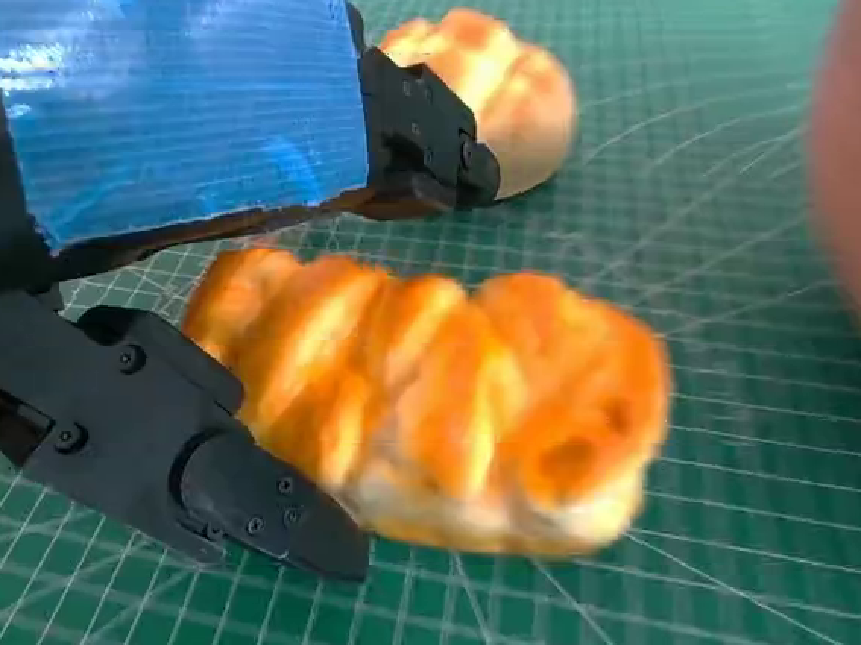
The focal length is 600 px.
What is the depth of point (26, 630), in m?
0.130
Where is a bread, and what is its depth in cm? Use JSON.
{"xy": [515, 85], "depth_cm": 19.3}
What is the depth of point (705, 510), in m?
0.136
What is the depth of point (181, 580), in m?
0.135
